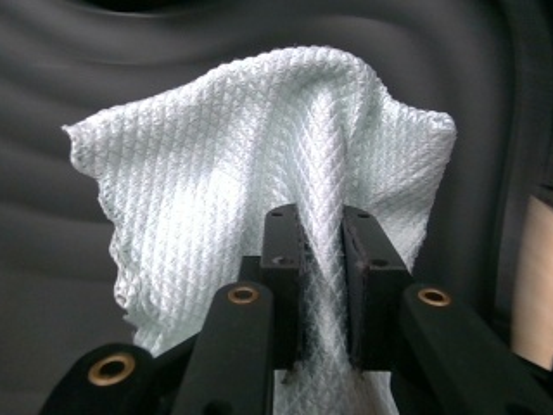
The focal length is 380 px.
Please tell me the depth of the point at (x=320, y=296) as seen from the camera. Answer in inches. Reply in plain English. From the lens, the point at (x=320, y=296) is about 3.5 in away.
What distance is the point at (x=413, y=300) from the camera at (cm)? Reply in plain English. From the lens, the point at (x=413, y=300) is about 6.9 cm away.
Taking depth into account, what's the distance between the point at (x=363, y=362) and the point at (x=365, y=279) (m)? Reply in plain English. The distance of the point at (x=363, y=362) from the point at (x=365, y=279) is about 0.019 m.
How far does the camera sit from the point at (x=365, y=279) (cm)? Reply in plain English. From where the picture was taken, the point at (x=365, y=279) is about 7.6 cm away.
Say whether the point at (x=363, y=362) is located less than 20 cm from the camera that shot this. Yes.
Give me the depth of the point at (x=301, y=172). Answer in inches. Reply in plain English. The point at (x=301, y=172) is at a depth of 4.5 in.
